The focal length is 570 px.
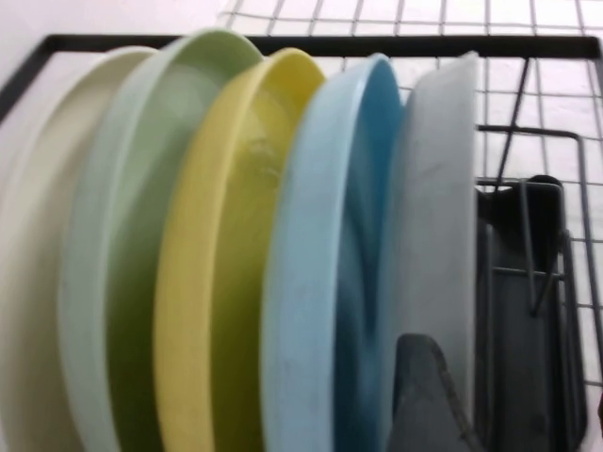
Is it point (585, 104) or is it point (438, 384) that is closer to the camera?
point (438, 384)

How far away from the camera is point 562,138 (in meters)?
0.502

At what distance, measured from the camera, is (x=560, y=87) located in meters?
0.558

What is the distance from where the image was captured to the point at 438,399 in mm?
86

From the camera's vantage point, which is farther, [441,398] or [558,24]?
[558,24]

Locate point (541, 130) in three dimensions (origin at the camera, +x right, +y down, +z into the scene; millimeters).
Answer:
(205, -88, 499)

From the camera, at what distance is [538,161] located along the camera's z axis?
0.485 metres

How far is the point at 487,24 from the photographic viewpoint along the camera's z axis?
660 millimetres

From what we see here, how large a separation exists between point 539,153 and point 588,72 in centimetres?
14.7

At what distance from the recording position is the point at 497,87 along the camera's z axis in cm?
56.8

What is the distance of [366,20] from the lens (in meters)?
0.694

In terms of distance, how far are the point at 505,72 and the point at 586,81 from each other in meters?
0.076

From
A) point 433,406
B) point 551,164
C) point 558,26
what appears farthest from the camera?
point 558,26

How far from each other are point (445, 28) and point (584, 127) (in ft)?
0.740

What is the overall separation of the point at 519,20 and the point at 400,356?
2.162 ft

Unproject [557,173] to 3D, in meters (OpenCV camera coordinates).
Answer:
(0.207, -0.047, 0.472)

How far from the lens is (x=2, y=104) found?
51.8cm
